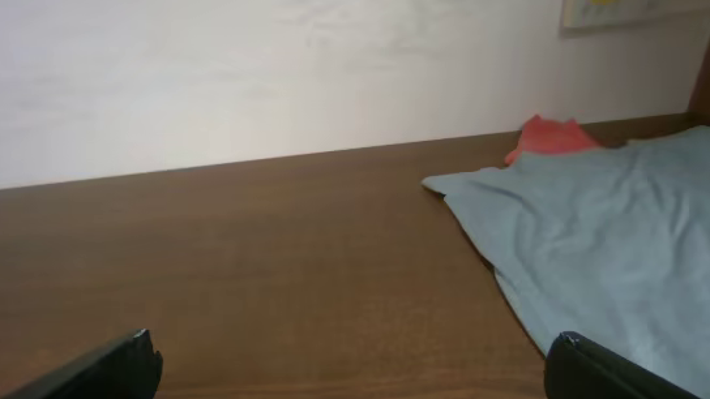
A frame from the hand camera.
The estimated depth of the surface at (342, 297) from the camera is 36 centimeters.
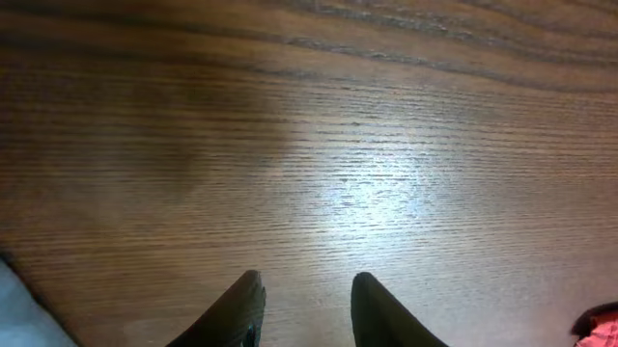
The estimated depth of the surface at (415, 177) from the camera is 13 centimeters.
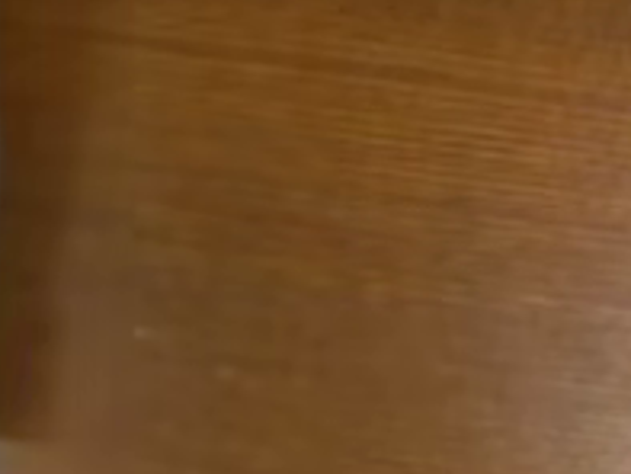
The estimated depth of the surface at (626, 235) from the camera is 22 centimeters.
